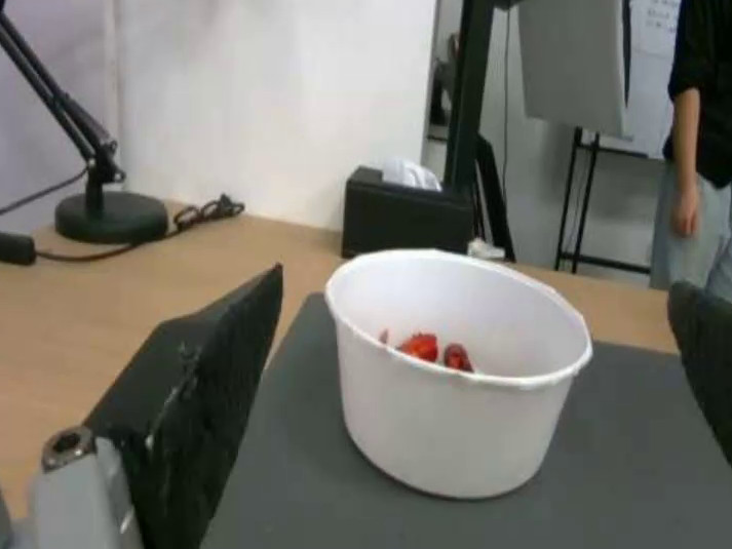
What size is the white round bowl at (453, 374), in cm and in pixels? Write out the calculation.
Physical span ~ 18.8 cm
Edge pixels: (334, 318), (556, 422)
Span in the image = sqrt((556 - 334)**2 + (422 - 318)**2) = 245 px
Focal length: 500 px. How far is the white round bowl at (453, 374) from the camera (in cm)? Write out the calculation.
Depth = focal length * physical span / span in the image = 500 * 18.8 / 245 = 38.4 cm
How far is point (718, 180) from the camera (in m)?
1.744
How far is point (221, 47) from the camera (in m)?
0.854
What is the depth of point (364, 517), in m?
0.375
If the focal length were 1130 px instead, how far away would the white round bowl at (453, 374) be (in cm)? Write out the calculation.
Depth = focal length * physical span / span in the image = 1130 * 18.8 / 245 = 86.7 cm
